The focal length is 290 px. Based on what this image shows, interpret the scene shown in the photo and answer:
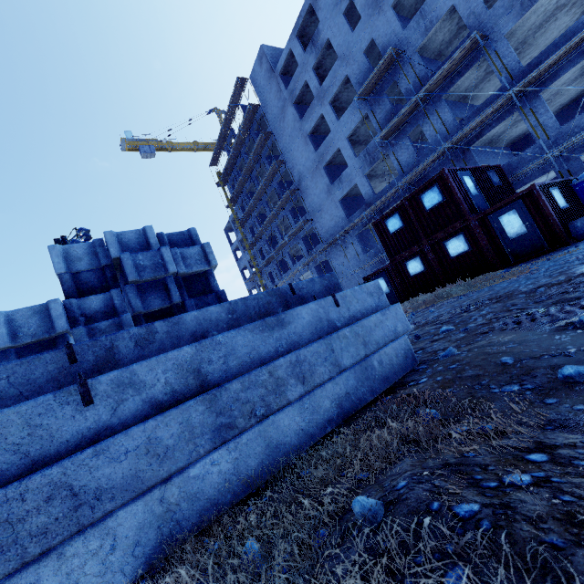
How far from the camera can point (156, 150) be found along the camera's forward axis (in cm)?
6038

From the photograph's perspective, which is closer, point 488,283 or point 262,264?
point 488,283

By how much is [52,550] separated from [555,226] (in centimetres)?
1476

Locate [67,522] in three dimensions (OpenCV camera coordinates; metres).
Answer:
(-1.18, 1.22, 1.54)

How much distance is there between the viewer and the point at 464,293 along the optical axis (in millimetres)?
9406

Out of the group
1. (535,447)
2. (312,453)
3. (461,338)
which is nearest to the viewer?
(535,447)

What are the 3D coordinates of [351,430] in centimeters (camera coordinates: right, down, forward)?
(45, 105, 221)

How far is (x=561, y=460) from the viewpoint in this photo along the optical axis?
118 centimetres

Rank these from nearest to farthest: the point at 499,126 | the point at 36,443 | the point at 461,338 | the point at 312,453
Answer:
1. the point at 36,443
2. the point at 312,453
3. the point at 461,338
4. the point at 499,126

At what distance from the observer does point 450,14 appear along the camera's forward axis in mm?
19234

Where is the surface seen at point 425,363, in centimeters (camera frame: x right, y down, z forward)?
(153, 82, 335)

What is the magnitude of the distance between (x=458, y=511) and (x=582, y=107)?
30.5 m

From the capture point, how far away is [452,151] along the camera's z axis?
19953 millimetres

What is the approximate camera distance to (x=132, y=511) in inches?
67.1

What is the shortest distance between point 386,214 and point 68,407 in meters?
16.9

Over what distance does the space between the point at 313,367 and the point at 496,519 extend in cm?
190

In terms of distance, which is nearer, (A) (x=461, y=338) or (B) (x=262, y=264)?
(A) (x=461, y=338)

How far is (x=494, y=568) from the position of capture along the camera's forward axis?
29.3 inches

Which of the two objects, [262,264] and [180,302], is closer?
[180,302]

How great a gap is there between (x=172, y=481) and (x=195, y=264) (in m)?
2.89

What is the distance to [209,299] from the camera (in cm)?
410

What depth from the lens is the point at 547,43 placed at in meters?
19.7

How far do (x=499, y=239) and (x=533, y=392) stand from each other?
512 inches
